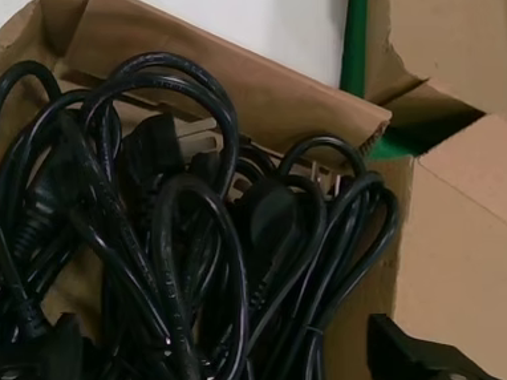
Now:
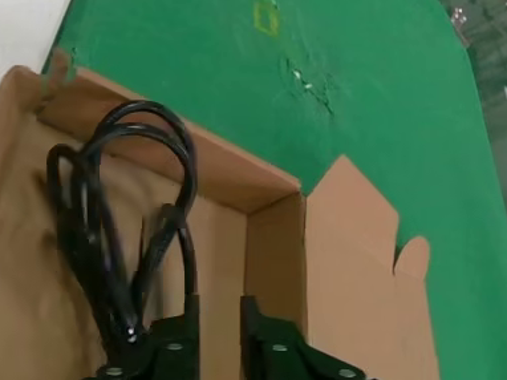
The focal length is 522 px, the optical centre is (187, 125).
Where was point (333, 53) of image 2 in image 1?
out of view
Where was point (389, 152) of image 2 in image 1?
out of view
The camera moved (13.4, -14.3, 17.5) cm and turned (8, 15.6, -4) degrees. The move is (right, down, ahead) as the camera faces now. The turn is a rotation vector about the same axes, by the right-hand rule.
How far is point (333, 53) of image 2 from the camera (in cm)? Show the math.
In image 1: out of view, so can't triangulate
Estimated depth ≈ 55.9 cm
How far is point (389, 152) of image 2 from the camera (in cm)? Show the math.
In image 1: out of view, so can't triangulate
Estimated depth ≈ 55.1 cm
